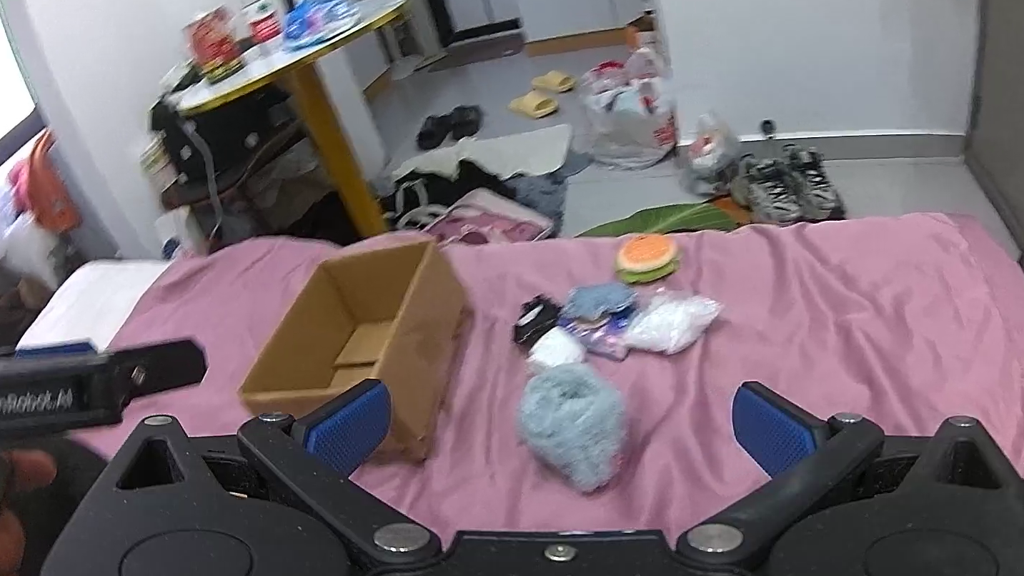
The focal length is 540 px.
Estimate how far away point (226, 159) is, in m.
1.28
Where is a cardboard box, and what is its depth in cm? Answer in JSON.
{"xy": [339, 331], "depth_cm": 55.4}
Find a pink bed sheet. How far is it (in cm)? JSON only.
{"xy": [907, 321], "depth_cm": 39.4}
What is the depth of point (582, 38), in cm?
248.8
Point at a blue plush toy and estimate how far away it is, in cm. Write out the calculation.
Location: (570, 417)
Opposite edges: (544, 460), (609, 383)
Span in the image = √((609 - 544)² + (460 - 383)²) = 101 px
Physical span ≈ 7.1 cm
Distance = focal length · physical span / span in the image = 540 · 7.1 / 101 = 38.0 cm
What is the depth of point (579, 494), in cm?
36.3
